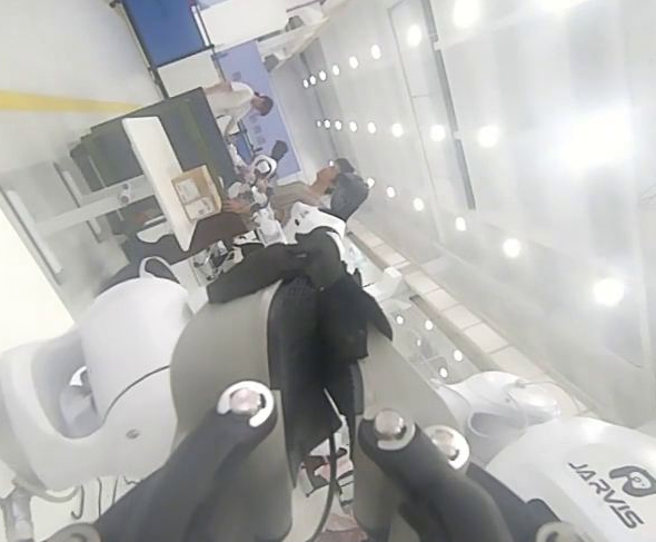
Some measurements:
<question>Estimate how far from the lens the surface at <361, 124> is.
(A) 6.9 metres (B) 4.8 metres (C) 9.7 metres (D) 13.7 metres</question>
<answer>A</answer>
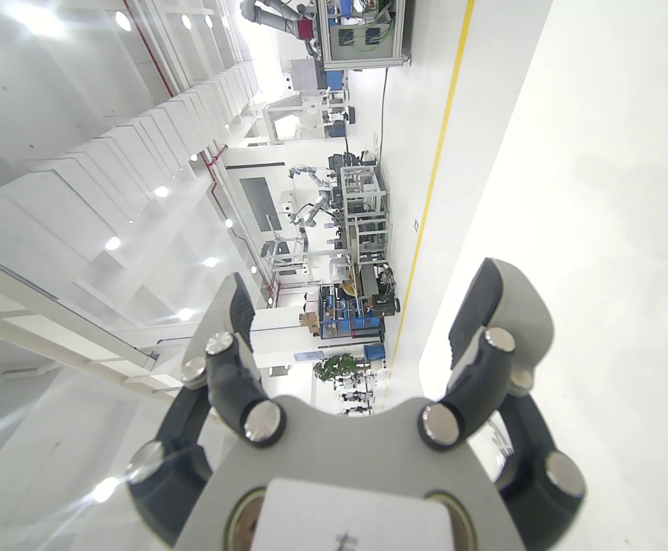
<question>Estimate how far from the lens the surface at <420, 334> is.
(A) 3.0 metres (B) 1.9 metres</question>
<answer>A</answer>
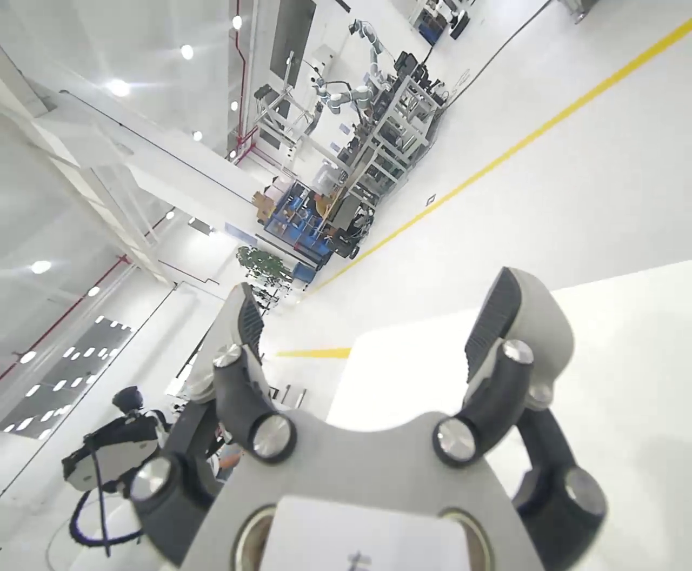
<question>Estimate how far from the lens the surface at <543, 66> is.
(A) 3.8 metres (B) 2.0 metres (C) 7.2 metres</question>
<answer>B</answer>
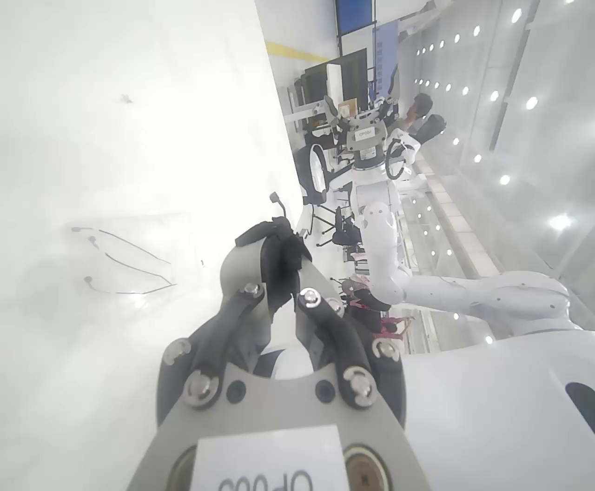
<question>Estimate how far from the lens the surface at <172, 16> is.
(A) 1.1 metres (B) 2.2 metres (C) 0.6 metres (D) 0.3 metres</question>
<answer>D</answer>
